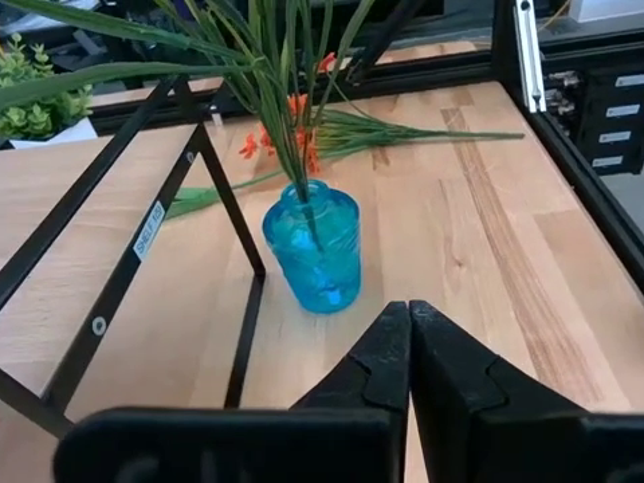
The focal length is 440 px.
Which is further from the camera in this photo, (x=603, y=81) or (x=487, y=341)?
(x=603, y=81)

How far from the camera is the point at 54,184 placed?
268 mm

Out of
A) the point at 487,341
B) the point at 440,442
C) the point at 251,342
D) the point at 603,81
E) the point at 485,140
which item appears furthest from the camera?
the point at 603,81

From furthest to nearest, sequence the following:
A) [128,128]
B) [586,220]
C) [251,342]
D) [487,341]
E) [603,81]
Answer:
[603,81] > [586,220] > [251,342] > [487,341] > [128,128]

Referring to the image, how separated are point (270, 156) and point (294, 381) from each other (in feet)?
1.057

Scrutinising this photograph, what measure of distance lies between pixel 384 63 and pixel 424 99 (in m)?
0.114

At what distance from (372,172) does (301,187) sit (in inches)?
8.48

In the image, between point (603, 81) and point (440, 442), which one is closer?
point (440, 442)

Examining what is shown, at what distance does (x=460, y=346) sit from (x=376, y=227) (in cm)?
34.4

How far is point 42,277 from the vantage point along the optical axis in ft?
0.665

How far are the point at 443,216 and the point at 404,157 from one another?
119 mm

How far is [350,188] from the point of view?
0.473 m

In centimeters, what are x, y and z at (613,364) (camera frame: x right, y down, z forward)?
(19.3, 8.1, 27.1)

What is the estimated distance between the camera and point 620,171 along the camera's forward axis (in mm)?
678

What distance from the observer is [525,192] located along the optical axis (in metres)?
0.417

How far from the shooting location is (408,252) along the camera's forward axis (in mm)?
384

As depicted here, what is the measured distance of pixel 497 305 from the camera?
12.72 inches

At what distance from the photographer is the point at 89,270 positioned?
201mm

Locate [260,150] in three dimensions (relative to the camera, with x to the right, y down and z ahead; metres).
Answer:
(-0.077, -0.116, 0.565)

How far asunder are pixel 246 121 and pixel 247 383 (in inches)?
17.13

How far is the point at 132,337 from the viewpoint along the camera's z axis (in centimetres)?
36.9

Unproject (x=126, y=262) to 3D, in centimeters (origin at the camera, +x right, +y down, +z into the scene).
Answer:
(-8.9, 1.0, 20.6)
